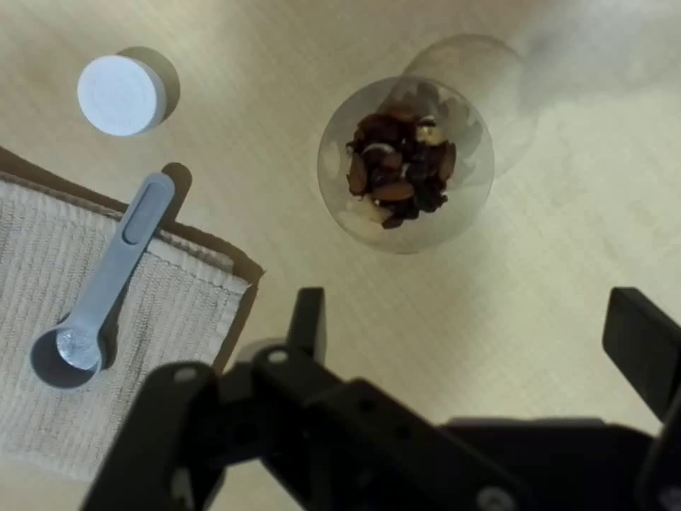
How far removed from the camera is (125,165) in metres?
0.33

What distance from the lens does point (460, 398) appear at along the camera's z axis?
37.1 cm

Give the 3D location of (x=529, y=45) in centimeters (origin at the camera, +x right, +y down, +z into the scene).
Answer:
(11.5, -12.8, 31.0)

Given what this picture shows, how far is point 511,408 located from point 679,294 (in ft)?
0.46

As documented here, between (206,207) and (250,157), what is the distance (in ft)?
0.14

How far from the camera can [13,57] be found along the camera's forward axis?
0.32m

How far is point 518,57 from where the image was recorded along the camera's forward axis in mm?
312

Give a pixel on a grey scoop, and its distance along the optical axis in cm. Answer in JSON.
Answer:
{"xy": [117, 266], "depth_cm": 32.2}

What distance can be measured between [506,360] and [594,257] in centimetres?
9.3

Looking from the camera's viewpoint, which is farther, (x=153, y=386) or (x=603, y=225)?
(x=603, y=225)

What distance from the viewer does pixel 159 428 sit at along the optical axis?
0.09 meters

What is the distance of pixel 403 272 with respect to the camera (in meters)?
0.35

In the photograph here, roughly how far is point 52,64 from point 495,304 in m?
0.31

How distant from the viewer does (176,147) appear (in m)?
0.33

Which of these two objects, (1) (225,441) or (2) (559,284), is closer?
(1) (225,441)

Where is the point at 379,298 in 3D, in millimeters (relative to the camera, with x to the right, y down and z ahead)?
(27, 29, 351)

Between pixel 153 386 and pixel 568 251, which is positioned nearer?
pixel 153 386

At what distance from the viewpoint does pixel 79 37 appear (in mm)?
313
